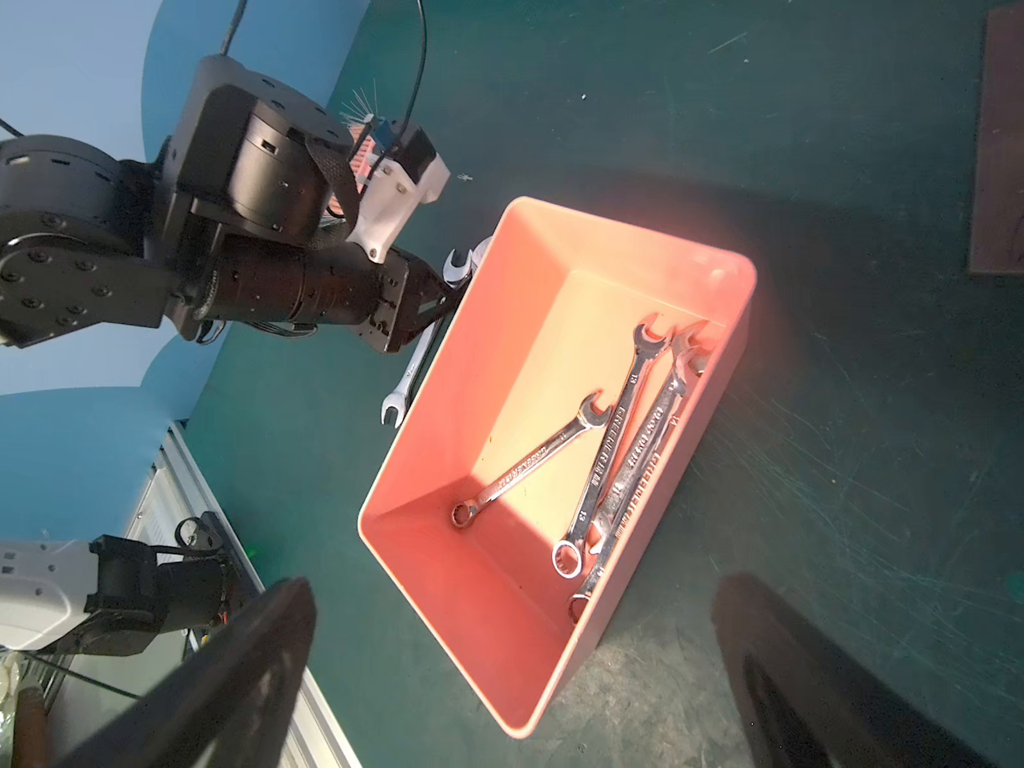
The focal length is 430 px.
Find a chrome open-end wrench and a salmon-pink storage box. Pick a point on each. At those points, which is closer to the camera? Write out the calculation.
Chrome open-end wrench: pixel (646, 449), depth ≈ 27.3 cm
Salmon-pink storage box: pixel (573, 276), depth ≈ 33.5 cm
Comparison: 27.3 < 33.5
Closer: chrome open-end wrench
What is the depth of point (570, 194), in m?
0.362
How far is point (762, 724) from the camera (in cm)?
7.9
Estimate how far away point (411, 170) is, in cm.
29.7
